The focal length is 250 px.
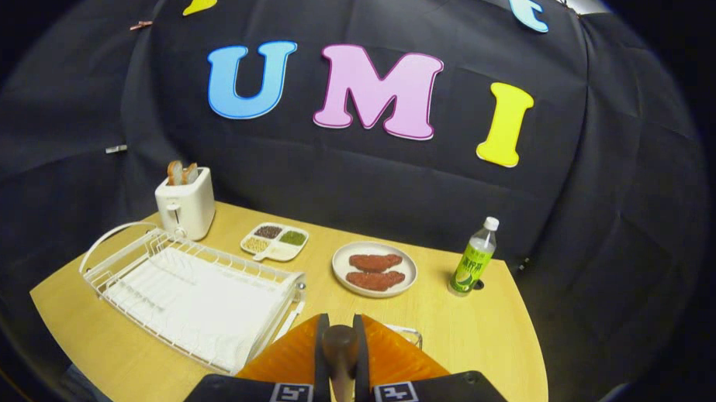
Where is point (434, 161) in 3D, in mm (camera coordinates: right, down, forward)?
(229, -136, 725)

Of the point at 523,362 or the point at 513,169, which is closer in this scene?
the point at 523,362

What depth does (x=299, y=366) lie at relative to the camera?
74mm

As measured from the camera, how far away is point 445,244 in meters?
0.823

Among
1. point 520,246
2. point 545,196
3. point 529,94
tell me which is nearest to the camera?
point 529,94

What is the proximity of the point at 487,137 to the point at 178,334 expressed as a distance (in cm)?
93.2

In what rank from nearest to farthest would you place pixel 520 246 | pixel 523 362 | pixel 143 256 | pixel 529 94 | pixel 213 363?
pixel 213 363
pixel 523 362
pixel 143 256
pixel 529 94
pixel 520 246

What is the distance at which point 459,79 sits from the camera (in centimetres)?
62.5

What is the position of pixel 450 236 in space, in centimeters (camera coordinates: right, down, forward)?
(31.3, 13.4, 81.1)

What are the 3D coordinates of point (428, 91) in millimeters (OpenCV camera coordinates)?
(205, -362, 645)

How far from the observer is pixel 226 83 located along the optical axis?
0.660 meters

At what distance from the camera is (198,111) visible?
2.292ft

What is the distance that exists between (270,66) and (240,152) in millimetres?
334

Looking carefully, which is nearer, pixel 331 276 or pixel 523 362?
pixel 523 362

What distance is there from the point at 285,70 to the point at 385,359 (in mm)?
799

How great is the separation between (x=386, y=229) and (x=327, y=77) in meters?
0.568

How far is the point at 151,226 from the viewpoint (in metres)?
0.579

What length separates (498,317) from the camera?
1.450ft

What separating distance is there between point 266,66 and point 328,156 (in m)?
0.388

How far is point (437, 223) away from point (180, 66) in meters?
1.129

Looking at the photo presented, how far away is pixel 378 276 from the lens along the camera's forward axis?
1.736 ft

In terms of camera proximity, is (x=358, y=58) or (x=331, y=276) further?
(x=358, y=58)

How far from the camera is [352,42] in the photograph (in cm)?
60.1
